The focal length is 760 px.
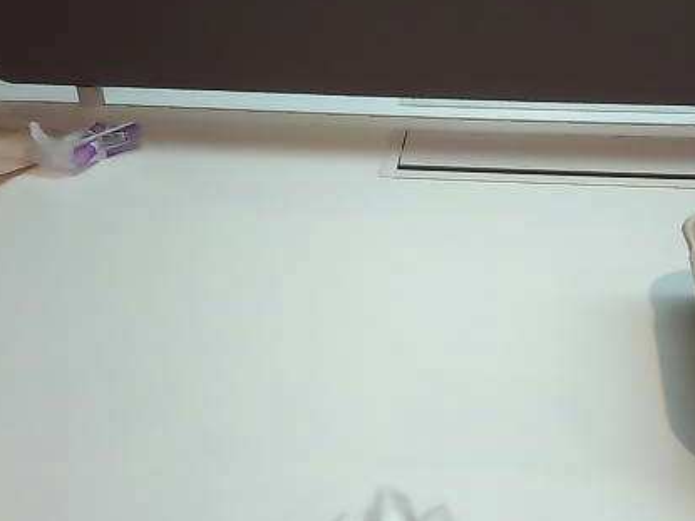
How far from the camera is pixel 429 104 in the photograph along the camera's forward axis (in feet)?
2.454

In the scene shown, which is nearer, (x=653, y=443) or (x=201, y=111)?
(x=653, y=443)

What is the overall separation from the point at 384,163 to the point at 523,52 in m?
0.174

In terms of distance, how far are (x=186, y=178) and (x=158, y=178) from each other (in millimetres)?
22

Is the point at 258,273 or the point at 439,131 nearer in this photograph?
the point at 258,273

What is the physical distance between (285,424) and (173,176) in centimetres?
33.2

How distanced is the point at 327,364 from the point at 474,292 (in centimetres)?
11.0

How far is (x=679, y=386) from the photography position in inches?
14.43

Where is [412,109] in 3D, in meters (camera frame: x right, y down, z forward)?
(0.065, -0.149, 0.753)

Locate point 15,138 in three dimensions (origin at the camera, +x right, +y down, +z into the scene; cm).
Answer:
(-28.9, -10.7, 71.2)

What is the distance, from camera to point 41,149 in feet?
2.156

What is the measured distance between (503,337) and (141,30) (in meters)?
0.505

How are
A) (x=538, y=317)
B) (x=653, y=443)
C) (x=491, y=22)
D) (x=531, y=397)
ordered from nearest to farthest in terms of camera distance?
1. (x=653, y=443)
2. (x=531, y=397)
3. (x=538, y=317)
4. (x=491, y=22)

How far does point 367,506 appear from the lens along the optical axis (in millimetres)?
311

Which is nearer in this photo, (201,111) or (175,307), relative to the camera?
(175,307)

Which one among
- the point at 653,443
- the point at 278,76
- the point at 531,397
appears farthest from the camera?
the point at 278,76

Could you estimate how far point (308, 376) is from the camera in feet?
1.284

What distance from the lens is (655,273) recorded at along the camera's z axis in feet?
1.527

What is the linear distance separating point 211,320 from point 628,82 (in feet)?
1.520

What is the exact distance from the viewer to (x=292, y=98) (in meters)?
0.776

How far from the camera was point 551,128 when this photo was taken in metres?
0.717

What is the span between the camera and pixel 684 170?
613 mm

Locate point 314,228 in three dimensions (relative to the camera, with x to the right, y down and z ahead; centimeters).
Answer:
(-2.3, -2.2, 54.2)
